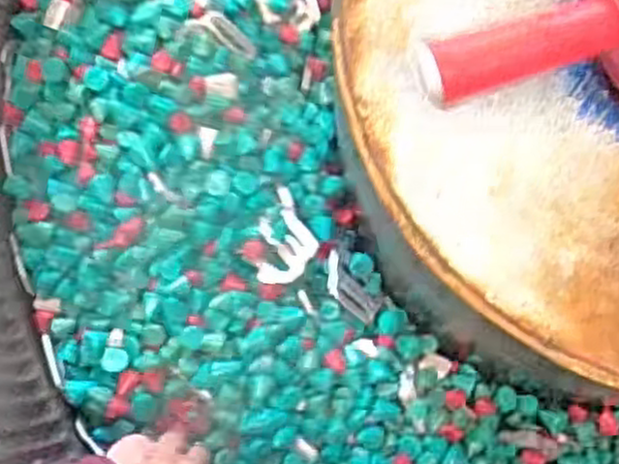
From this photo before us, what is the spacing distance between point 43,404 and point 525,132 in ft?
1.237

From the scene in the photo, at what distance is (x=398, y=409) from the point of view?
56.9cm

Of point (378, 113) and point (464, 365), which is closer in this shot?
point (378, 113)

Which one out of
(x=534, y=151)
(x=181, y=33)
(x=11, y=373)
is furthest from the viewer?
(x=181, y=33)

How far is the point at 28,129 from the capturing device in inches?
23.28

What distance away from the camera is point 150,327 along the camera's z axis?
56.5 centimetres

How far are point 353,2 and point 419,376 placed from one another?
285 millimetres

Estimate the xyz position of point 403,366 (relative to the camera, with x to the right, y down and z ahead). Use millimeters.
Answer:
(74, 106, 588)

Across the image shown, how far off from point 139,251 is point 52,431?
13.7 cm

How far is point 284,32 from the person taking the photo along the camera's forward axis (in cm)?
62.6

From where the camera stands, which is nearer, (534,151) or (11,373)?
(534,151)

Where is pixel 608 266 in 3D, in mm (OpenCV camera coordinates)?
(170, 20, 413)

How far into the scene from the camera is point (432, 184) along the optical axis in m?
0.426

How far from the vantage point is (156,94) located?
0.595 meters

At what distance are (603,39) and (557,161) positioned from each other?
0.288ft

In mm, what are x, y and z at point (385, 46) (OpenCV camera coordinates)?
(44, -108, 443)

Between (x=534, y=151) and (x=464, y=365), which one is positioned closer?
(x=534, y=151)

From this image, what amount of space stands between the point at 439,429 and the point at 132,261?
25.9 centimetres

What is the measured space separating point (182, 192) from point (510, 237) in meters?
0.262

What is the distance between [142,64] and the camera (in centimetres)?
59.7

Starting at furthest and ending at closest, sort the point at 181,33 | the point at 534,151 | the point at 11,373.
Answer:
the point at 181,33
the point at 11,373
the point at 534,151

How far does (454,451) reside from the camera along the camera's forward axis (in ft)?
1.826

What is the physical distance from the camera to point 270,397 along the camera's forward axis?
0.545m
